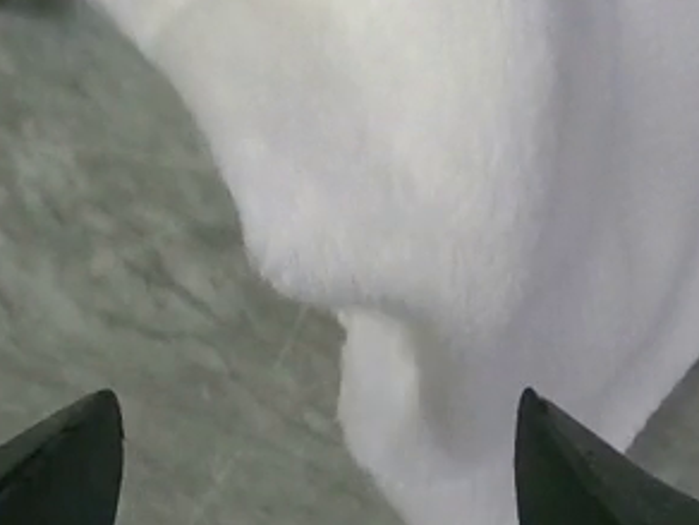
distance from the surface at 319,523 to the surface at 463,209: 16.7 centimetres.
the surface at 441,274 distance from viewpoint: 17.7 centimetres.
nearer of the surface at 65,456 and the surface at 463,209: The surface at 65,456.
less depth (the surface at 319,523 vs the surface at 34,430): The surface at 34,430.
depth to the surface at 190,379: 29.7 centimetres.
